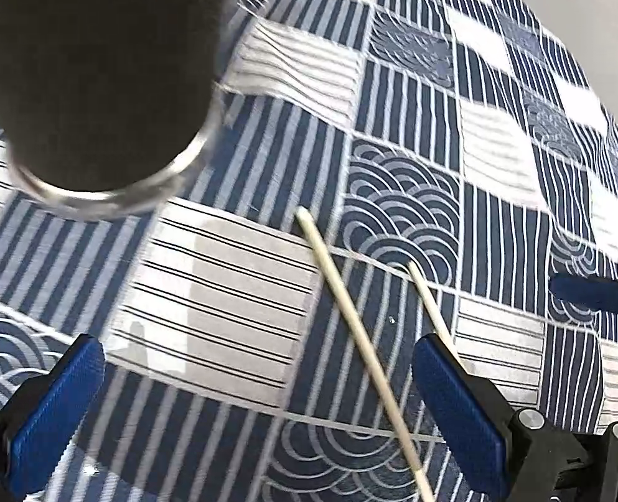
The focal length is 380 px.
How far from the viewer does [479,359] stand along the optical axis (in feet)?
0.583

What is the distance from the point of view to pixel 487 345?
18.2cm

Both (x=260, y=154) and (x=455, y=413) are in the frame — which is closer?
(x=455, y=413)

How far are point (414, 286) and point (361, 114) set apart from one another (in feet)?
0.333

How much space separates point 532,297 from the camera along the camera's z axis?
0.203 m

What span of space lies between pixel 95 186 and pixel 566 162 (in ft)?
1.108

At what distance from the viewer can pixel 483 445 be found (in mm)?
73

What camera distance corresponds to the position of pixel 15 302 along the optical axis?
123 mm

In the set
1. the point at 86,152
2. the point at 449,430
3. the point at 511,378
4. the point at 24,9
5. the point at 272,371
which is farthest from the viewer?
the point at 511,378

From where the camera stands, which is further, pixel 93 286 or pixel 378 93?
pixel 378 93

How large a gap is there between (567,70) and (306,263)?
16.81 inches

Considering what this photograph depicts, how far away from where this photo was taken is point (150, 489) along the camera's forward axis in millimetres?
117

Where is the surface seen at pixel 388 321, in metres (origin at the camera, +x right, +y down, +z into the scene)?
(0.036, 0.032, 0.169)

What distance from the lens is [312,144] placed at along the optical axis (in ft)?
0.626

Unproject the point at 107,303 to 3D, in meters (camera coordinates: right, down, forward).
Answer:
(-0.079, 0.022, 0.136)

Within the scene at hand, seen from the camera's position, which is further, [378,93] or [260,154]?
[378,93]

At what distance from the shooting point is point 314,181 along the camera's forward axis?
0.183 meters

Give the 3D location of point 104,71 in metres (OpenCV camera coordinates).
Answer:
(-0.057, -0.051, 0.089)

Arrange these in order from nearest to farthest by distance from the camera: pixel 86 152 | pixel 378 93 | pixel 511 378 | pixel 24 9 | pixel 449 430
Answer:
pixel 24 9 < pixel 449 430 < pixel 86 152 < pixel 511 378 < pixel 378 93

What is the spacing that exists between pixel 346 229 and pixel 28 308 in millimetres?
146

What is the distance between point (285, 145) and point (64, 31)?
126 mm

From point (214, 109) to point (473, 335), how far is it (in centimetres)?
17.1

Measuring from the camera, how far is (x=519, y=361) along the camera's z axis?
0.185 metres
